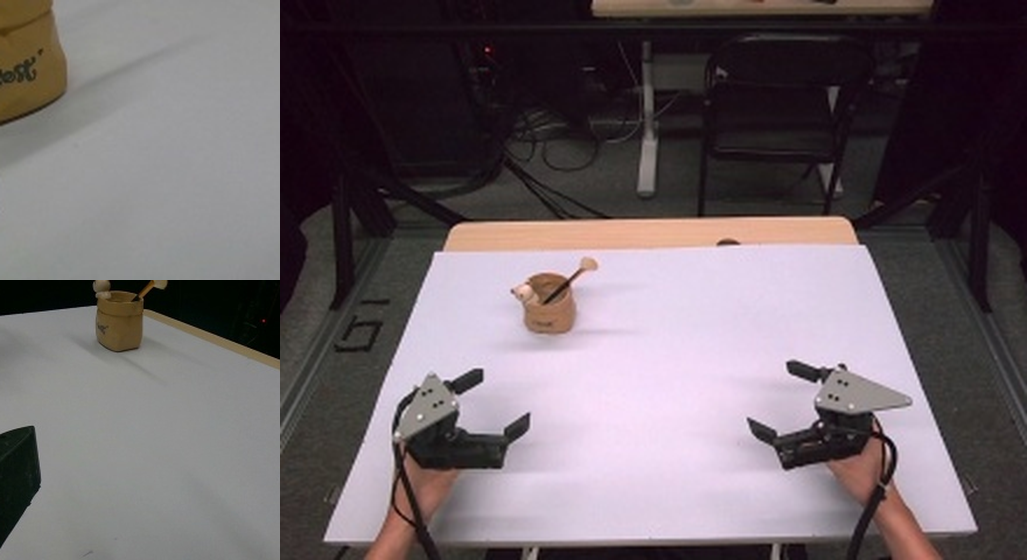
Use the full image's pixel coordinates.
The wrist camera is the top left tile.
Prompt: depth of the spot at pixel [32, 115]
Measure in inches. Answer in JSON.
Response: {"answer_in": 10.1}

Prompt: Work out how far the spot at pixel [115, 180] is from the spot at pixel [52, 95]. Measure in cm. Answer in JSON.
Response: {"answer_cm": 7.7}

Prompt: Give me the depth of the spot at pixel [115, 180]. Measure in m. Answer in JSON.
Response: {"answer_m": 0.212}

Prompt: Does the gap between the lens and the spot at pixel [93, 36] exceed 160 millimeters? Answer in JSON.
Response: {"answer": true}

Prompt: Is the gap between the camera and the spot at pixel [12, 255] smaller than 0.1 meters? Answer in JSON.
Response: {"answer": false}

